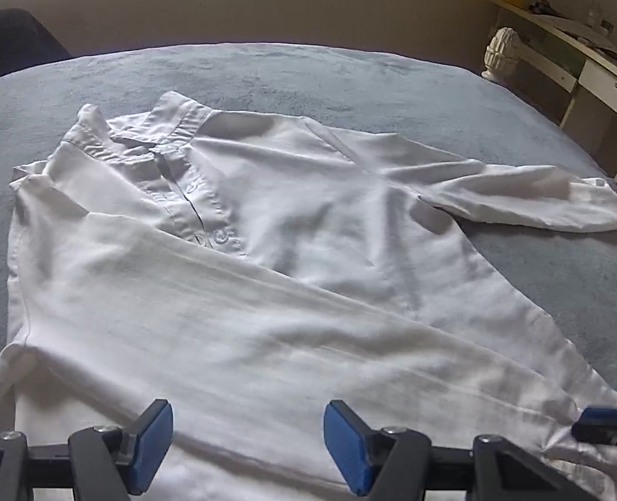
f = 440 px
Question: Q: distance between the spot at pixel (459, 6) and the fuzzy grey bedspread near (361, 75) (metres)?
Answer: about 1.082 metres

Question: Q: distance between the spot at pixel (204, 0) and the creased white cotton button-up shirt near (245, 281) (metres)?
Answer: about 1.314 metres

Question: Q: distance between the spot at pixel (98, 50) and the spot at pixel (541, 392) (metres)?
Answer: about 1.543 metres

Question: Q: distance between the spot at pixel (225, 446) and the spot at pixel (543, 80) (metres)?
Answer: about 1.587 metres

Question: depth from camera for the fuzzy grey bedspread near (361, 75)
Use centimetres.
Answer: about 71.8 centimetres

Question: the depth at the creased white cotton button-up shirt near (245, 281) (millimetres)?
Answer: about 326 millimetres

